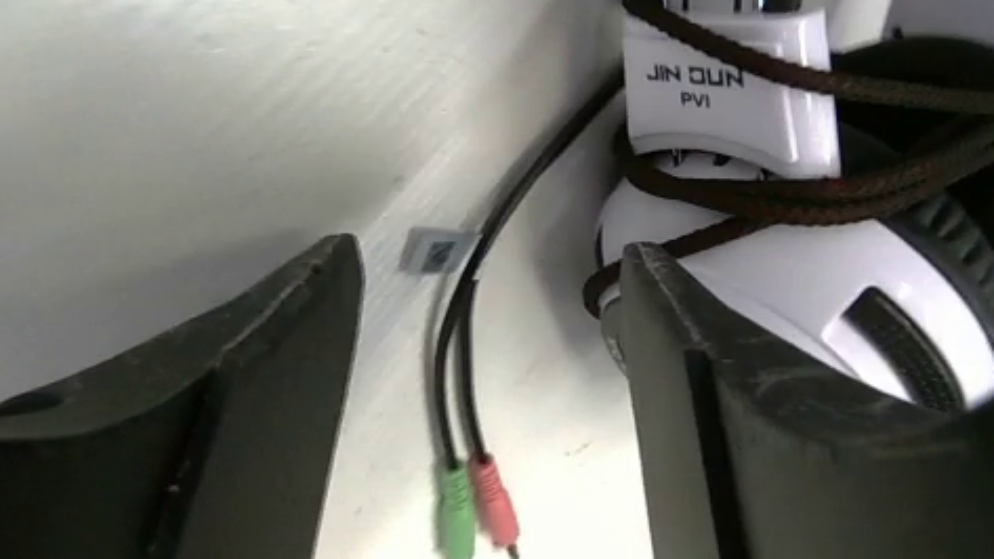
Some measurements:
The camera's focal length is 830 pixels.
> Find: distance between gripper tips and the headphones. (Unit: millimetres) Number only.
82
